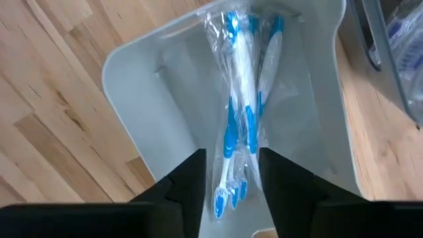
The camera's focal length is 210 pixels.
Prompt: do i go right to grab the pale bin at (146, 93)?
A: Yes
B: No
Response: B

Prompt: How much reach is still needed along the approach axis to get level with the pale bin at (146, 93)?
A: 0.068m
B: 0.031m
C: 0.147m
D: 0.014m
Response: A

